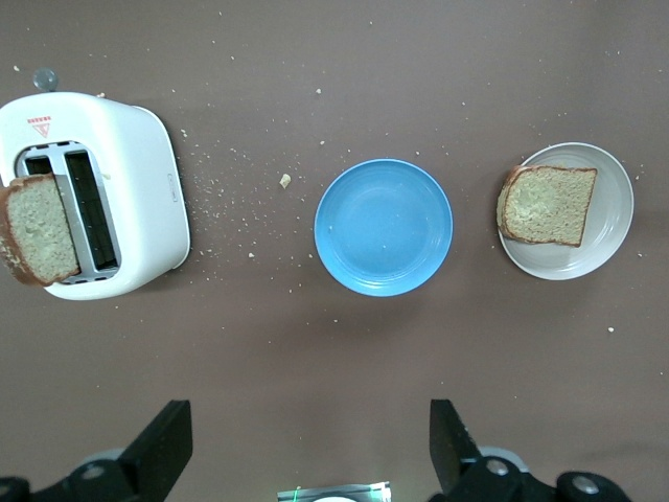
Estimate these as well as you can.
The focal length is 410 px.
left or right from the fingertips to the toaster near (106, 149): left
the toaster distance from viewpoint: 415 mm
